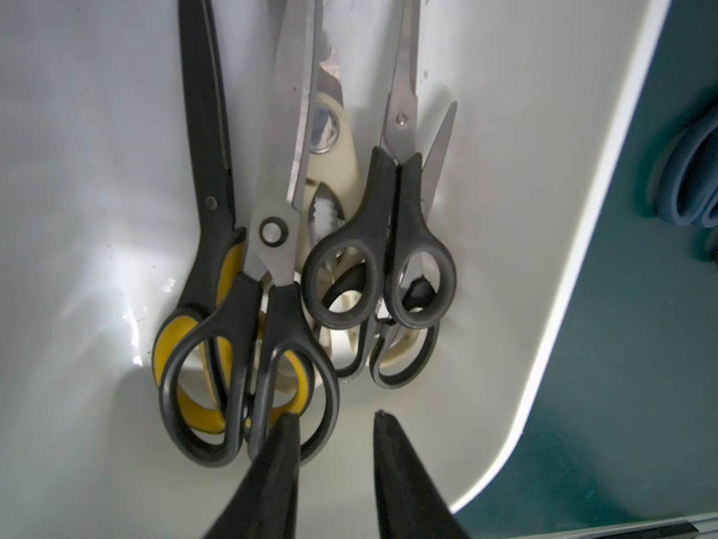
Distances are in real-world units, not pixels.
| straight-line distance point (x=180, y=48) to point (x=86, y=314) | 3.8 inches. |
| point (x=105, y=110) z-depth | 3.6 inches. |
| depth at point (x=80, y=115) | 3.6 inches. |
| camera depth of point (x=86, y=314) | 4.3 inches. |
| distance between point (x=105, y=110) and point (x=541, y=292) | 5.8 inches. |
